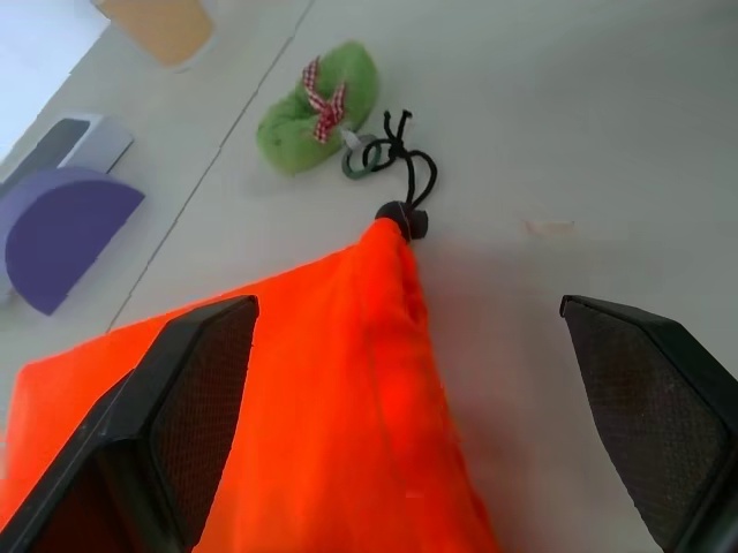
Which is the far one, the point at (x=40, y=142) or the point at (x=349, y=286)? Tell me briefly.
Probably the point at (x=40, y=142).
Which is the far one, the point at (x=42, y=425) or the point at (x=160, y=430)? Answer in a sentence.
It's the point at (x=42, y=425).
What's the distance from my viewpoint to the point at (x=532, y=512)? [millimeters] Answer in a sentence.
It's roughly 115 mm from the lens.
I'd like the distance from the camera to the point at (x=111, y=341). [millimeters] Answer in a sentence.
I'd estimate 218 mm.
